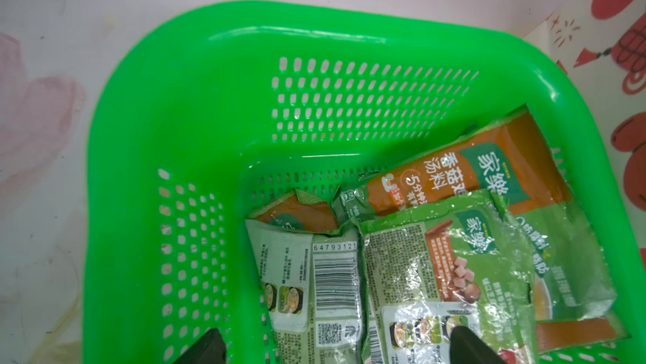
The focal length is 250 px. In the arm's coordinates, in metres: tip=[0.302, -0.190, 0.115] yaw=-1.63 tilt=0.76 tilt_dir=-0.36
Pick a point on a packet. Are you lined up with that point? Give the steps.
Packet: at (308, 271)
Spot straight below the gripper: (307, 311)
Error right in the image: about -0.001 m
Error up in the image: about 0.023 m
Image right, in the arm's axes = (cos(yaw), sin(yaw)) = (cos(-1.63), sin(-1.63)) = (-0.059, -0.998)
Image up, in the arm's axes = (-sin(yaw), cos(yaw)) = (0.998, -0.059)
Move = error right * image right + error up * image up = -0.001 * (-0.059, -0.998) + 0.023 * (0.998, -0.059) = (0.023, 0.000) m
New position = tip + move = (0.302, -0.190) + (0.023, 0.000) = (0.325, -0.190) m
Distance to move = sqrt(0.023^2 + 0.000^2) = 0.023 m
Lined up (within 0.02 m)? 0.023 >= 0.02, so no
